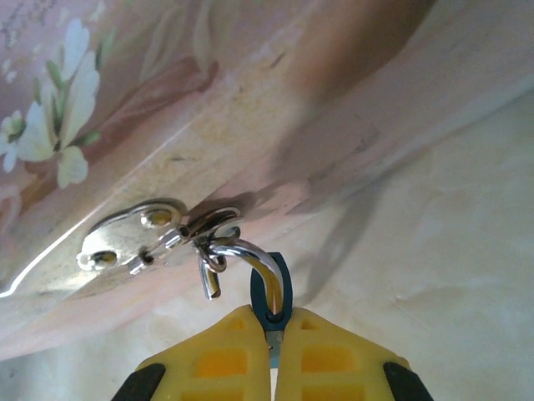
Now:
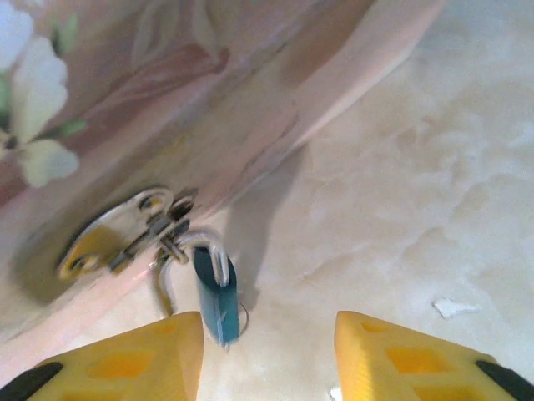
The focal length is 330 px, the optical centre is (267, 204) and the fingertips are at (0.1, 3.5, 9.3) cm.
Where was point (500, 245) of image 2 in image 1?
out of view
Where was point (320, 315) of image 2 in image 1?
[409, 351]
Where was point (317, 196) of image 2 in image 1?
[431, 208]
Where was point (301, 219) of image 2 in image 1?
[405, 232]
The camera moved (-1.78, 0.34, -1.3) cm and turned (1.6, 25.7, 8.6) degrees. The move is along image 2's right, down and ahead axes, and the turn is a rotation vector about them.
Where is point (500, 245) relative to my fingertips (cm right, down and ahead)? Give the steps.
Match in image 1: out of view, so can't triangulate
Depth ~ 12.4 cm
Right of the camera ~ 8.9 cm
Down from the camera ~ 1.6 cm
From the fingertips = (right, down, depth) - fingertips = (8.9, 1.6, 12.4) - (0.1, 3.5, 9.3) = (8.8, -1.9, 3.1) cm
Between the fingers? no
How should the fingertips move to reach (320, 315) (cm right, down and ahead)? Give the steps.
Match in image 1: (409, 351)
Lens distortion: small
Without the rotation = (409, 351) rotated by (-1.6, -25.7, -8.6) degrees = (273, 337)
Disparity in x = 273 - 320 = -47 px
Pixels from centre = 273 - 267 = 6 px
Depth = (focal length * move right - pixels from centre * move ahead) / disparity = (330 * (-1.78) - 6 * (-1.3)) / (-47) = (-587.4 - (-7.8)) / (-47) = -579.6 / (-47) = 12.3 cm
Right of the camera = (x - centre x) * depth / focal length = (320 - 267) * 12.3 / 330 = 2.0 cm
Down from the camera = (y - centre y) * depth / focal length = (315 - 204) * 12.3 / 330 = 4.1 cm
From the fingertips = (right, down, depth) - fingertips = (2.0, 4.1, 12.3) - (0.1, 3.5, 9.3) = (1.9, 0.6, 3.0) cm
Between the fingers? no
